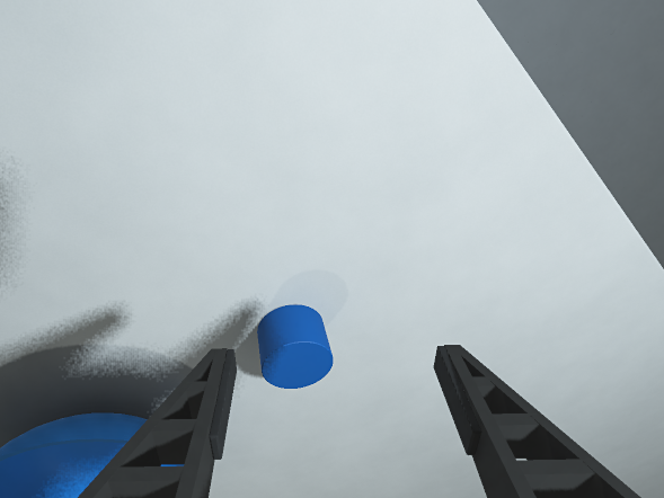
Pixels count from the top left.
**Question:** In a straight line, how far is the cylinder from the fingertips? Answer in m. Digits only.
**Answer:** 0.116

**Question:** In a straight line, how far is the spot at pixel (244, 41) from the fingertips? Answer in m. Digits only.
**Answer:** 0.131

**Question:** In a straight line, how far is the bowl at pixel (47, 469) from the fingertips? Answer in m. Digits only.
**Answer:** 0.302

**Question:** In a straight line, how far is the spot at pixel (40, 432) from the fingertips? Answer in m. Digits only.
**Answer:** 0.220

